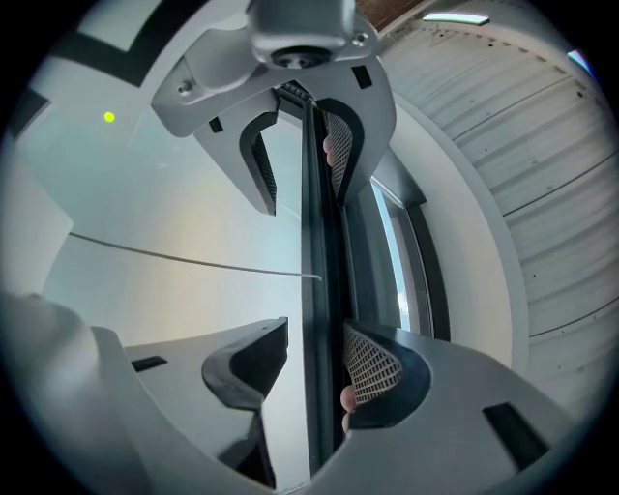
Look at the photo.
The bar at pixel [325, 241] lies at roughly 11.6 centimetres from the camera.
Of the surface at [415, 276] and the surface at [399, 174], the one with the larger depth is the surface at [415, 276].
Between the surface at [353, 147] and the surface at [258, 200], the one that lies farther from the camera is the surface at [258, 200].
From the lens, the surface at [312, 322] is about 10.3 centimetres away.
The surface at [250, 178] sits 9.2 centimetres from the camera.
The surface at [353, 162] has a depth from the camera of 9.3 centimetres.
The bar at pixel [325, 241] and the surface at [353, 162] sit about 6.2 centimetres from each other.
